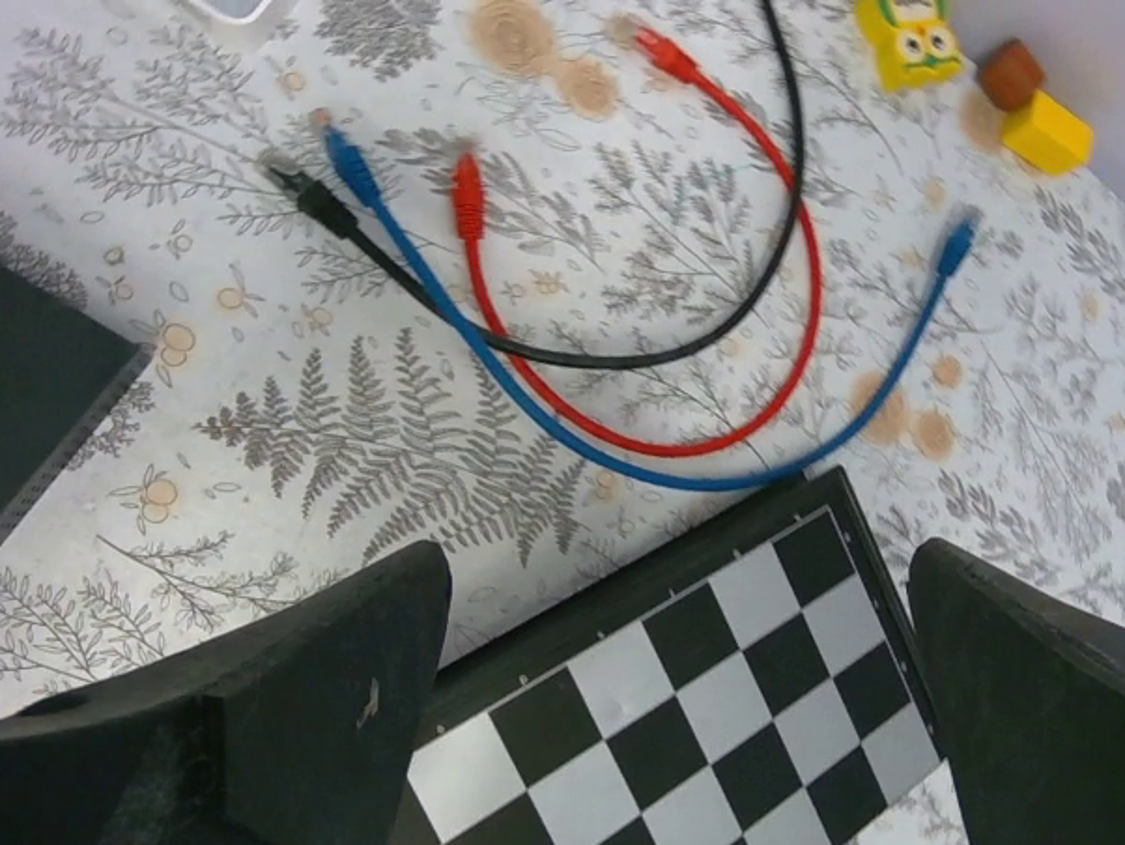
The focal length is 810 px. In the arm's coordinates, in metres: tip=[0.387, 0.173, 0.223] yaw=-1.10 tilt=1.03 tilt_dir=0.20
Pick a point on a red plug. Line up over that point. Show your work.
Red plug: at (468, 197)
Where the gripper would land: (475, 548)
Offset right in the image ≈ -0.008 m
Offset up in the image ≈ 0.151 m
Image right, in the arm's axes = (cos(yaw), sin(yaw)) = (cos(-1.10), sin(-1.10)) = (0.454, -0.891)
Image up, in the arm's axes = (-sin(yaw), cos(yaw)) = (0.891, 0.454)
Move = offset right * image right + offset up * image up = -0.008 * (0.454, -0.891) + 0.151 * (0.891, 0.454) = (0.131, 0.076) m
New position = tip + move = (0.387, 0.173) + (0.131, 0.076) = (0.518, 0.249) m
Distance to move = sqrt(0.131^2 + 0.076^2) = 0.151 m
Lined up before moving (within 0.02 m)? 0.151 >= 0.02, so no
